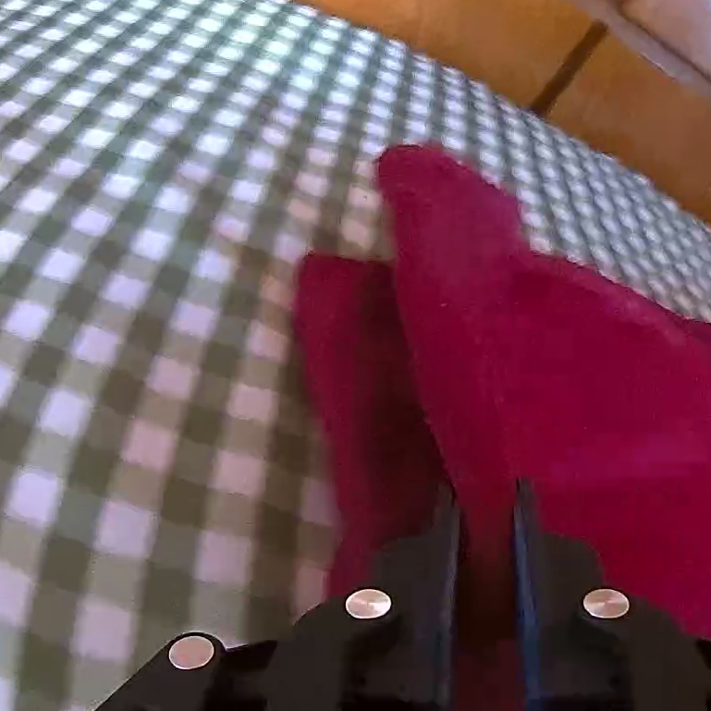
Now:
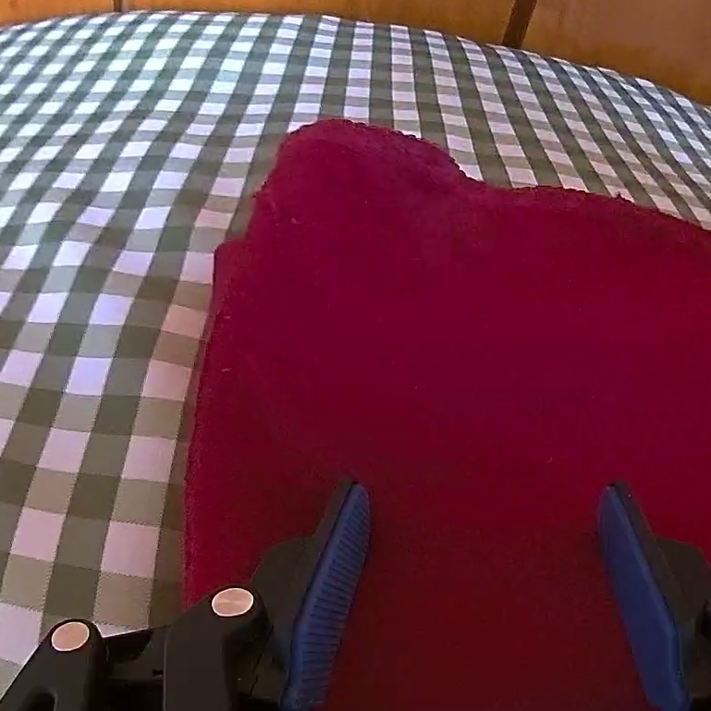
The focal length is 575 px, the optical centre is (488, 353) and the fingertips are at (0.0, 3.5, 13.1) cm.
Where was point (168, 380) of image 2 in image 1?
[267, 341]
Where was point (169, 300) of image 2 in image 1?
[265, 271]
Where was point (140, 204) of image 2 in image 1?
[234, 174]
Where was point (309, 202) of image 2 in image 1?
[416, 223]
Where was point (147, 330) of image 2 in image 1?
[247, 294]
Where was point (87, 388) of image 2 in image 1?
[193, 331]
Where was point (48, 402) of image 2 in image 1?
[154, 331]
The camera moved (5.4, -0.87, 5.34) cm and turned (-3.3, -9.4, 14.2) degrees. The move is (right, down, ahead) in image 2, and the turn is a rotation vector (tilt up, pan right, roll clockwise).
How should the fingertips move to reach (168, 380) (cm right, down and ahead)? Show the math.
Match in image 1: (267, 341)
Lens distortion: too large to triangulate
Estimated depth ≈ 16.4 cm
Right of the camera ≈ -10.3 cm
Down from the camera ≈ 0.9 cm
From the fingertips = (right, down, depth) − fingertips = (-10.3, 0.9, 16.4) − (0.0, 3.5, 13.1) = (-10.3, -2.6, 3.3) cm
Is that point where the fingertips would close? no
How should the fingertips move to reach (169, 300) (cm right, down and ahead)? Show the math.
Match in image 1: (265, 271)
Lens distortion: too large to triangulate
Estimated depth ≈ 18.6 cm
Right of the camera ≈ -11.6 cm
Down from the camera ≈ -1.9 cm
From the fingertips = (right, down, depth) − fingertips = (-11.6, -1.9, 18.6) − (0.0, 3.5, 13.1) = (-11.6, -5.4, 5.5) cm
Is that point where the fingertips would close? no
